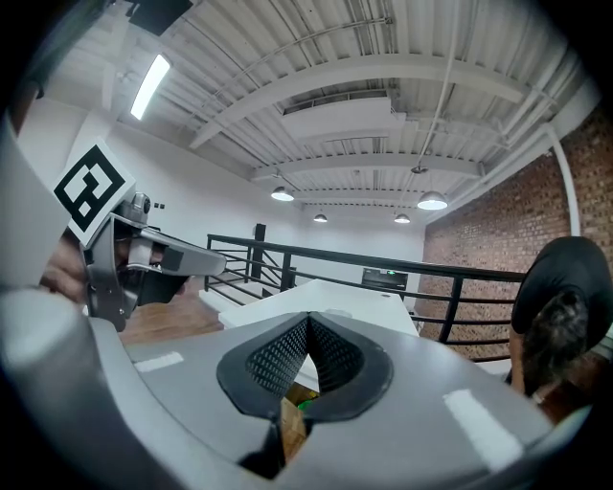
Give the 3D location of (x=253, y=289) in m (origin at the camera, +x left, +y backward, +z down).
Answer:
(1.081, -2.656, 0.937)

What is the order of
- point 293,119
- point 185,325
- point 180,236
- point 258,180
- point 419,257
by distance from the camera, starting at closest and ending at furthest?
point 185,325, point 293,119, point 180,236, point 258,180, point 419,257

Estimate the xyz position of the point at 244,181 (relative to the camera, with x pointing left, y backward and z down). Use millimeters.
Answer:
(1855, -3827, -1769)

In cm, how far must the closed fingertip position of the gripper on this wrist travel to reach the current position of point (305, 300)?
57.7

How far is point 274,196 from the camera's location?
3.260m

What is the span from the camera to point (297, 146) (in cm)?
275.5

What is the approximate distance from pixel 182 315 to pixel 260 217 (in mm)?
3656

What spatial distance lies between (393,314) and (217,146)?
4.281m

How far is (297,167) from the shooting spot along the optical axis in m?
3.277

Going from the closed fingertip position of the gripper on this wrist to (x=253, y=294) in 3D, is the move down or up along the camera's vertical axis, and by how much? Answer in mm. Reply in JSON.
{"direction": "down", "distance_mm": 553}

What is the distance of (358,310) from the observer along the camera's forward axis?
569mm

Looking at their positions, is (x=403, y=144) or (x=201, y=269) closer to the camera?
(x=201, y=269)

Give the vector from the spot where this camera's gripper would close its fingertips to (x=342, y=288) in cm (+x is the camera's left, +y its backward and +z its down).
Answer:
(-23.0, -80.0, 25.3)

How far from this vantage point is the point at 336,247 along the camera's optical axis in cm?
607.6

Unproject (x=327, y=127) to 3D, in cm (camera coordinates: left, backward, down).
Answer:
(-26.5, -172.6, -162.3)

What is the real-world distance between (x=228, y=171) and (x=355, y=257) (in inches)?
153.28

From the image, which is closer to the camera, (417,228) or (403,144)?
(403,144)

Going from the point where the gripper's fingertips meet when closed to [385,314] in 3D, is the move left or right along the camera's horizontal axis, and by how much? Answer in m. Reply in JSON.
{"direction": "right", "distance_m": 0.335}

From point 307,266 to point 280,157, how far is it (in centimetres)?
427.1

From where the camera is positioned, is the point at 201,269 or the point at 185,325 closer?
the point at 201,269

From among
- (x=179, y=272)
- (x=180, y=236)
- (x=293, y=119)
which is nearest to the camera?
(x=179, y=272)

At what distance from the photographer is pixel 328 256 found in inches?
45.89

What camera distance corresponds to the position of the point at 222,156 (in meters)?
3.050

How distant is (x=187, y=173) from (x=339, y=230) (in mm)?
5493

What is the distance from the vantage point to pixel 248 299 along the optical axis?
225.9cm

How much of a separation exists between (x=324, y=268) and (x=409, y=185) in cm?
426.7

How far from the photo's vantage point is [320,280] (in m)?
1.047
